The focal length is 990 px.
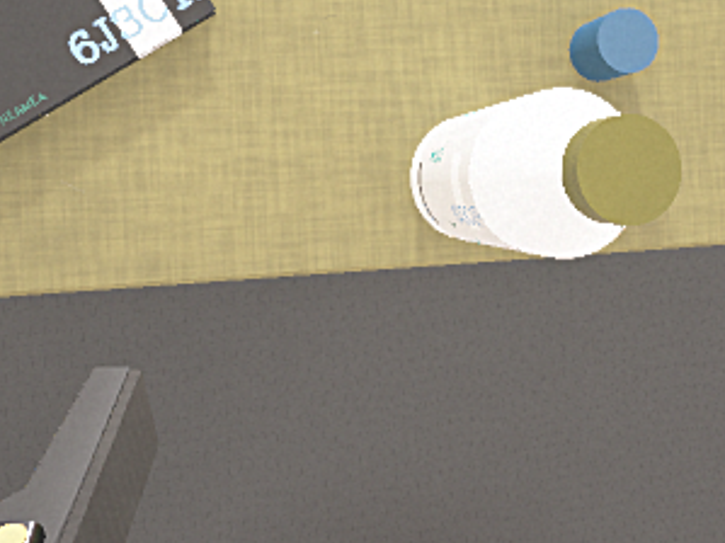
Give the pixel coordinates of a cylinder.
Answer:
(614, 44)

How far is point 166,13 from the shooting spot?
1.274 ft

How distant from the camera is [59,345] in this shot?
122.4 centimetres

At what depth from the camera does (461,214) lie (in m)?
0.346

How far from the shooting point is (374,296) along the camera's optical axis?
1272 mm

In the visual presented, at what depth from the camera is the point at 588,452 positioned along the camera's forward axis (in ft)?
4.363

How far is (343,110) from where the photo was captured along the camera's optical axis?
412mm

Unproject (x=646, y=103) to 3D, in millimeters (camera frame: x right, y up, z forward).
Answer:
(128, 75, 431)

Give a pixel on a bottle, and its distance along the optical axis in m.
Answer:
(546, 173), 0.277 m

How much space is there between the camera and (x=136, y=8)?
15.22 inches

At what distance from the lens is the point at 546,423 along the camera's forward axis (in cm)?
131.8

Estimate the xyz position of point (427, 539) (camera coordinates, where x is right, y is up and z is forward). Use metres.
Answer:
(0.087, -0.337, 1.307)
